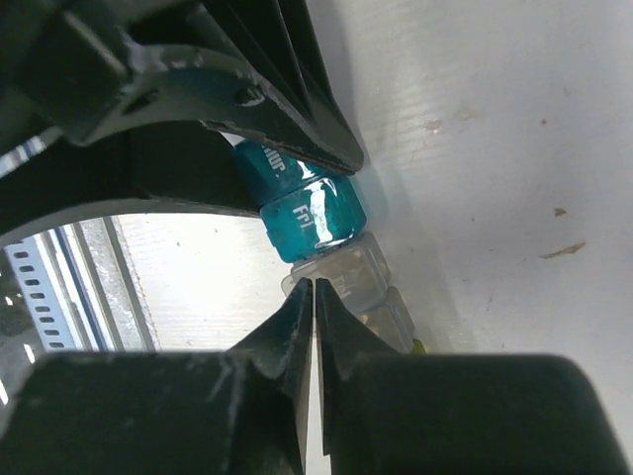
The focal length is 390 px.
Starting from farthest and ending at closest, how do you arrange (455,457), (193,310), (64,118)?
(193,310) > (64,118) > (455,457)

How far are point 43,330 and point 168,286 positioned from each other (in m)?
0.148

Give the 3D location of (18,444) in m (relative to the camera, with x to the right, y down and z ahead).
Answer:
(-0.024, 0.016, 0.030)

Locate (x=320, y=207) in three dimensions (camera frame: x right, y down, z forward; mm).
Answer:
(1, -14, 158)

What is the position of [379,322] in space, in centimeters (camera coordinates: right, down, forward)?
(2.7, 3.5, 16.7)

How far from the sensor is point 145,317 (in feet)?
0.833

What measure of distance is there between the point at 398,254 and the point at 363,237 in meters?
0.020

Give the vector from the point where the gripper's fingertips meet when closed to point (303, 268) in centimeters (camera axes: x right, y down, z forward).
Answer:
(-0.5, -0.5, 2.5)

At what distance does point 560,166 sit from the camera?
0.145 m

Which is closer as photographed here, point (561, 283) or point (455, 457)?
point (455, 457)

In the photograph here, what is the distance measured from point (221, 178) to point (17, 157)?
0.071m

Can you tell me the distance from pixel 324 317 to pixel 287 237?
2.73 inches

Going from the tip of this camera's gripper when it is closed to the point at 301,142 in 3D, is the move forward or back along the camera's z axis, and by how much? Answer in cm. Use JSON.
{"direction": "back", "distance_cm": 2.6}

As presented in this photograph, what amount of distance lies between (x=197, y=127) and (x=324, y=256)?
0.076 m

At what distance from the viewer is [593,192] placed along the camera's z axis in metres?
0.144

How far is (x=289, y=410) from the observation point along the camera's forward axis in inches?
2.09

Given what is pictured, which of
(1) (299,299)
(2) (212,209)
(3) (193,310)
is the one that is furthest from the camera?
(3) (193,310)

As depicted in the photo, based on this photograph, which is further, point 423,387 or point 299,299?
point 299,299

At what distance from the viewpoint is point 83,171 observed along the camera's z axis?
113mm

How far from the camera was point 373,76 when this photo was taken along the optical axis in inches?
6.26

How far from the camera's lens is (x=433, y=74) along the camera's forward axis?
15.1 cm

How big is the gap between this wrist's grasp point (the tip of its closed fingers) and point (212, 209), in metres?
0.050

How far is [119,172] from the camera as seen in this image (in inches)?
4.77

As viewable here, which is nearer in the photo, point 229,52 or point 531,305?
point 229,52

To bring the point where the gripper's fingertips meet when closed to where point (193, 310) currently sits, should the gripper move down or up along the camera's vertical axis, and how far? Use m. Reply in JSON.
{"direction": "down", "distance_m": 0.025}

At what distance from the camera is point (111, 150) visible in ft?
0.400

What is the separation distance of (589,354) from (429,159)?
107 mm
